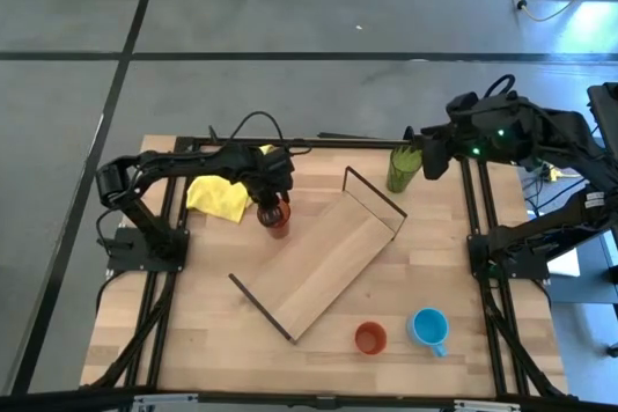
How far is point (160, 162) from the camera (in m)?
0.695
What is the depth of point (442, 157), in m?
0.612
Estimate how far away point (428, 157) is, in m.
0.606
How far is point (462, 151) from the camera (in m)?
0.630
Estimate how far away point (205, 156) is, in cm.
75.6
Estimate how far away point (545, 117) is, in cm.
56.2
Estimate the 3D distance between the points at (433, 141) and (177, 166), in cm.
47.5
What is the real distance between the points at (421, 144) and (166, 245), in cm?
66.0
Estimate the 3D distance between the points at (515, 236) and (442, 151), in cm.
40.8
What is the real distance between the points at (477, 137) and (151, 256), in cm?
80.6
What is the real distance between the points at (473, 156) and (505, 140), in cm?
9.1
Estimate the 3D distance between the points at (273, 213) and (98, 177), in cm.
38.4
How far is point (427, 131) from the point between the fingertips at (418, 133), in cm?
1.8
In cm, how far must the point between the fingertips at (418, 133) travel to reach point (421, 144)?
3.6
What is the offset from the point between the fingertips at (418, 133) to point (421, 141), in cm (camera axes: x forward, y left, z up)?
-3.0, 0.2, -2.1
